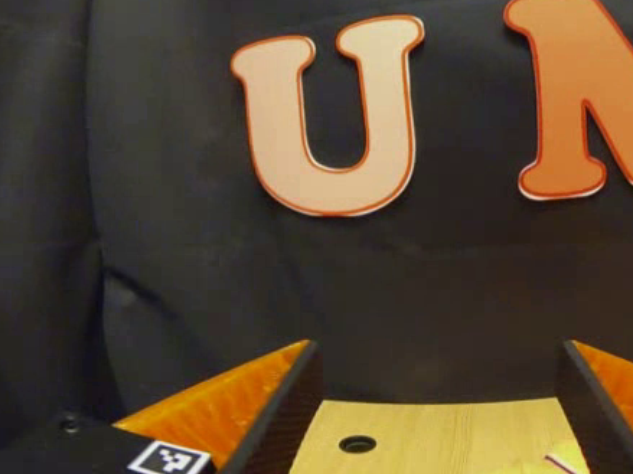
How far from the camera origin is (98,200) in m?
0.77

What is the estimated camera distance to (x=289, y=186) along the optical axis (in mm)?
700

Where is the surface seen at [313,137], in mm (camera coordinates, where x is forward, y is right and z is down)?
(668, -7, -165)

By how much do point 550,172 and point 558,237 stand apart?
0.11 m

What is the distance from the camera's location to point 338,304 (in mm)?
732

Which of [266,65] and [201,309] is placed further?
[201,309]

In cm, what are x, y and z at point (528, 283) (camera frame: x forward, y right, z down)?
(62.5, 30.3, 8.6)

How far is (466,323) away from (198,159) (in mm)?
522

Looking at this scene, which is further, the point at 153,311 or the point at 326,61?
the point at 153,311

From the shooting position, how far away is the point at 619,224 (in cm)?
54.7

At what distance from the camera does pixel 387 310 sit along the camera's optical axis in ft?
2.33

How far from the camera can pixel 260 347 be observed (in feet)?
2.58

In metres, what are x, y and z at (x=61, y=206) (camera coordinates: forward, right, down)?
(0.689, -0.432, -0.032)

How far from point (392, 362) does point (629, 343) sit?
1.269ft

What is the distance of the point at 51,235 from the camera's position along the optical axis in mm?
666

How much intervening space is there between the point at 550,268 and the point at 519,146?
21.1cm

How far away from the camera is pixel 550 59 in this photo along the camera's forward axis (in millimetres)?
509

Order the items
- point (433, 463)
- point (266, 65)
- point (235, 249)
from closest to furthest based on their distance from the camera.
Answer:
point (433, 463), point (266, 65), point (235, 249)

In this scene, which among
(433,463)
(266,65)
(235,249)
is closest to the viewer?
(433,463)

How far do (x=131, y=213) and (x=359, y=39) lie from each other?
49.7 cm

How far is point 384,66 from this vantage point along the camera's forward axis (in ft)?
1.95

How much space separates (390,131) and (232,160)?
0.868 ft

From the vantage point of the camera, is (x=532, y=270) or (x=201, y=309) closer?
(x=532, y=270)
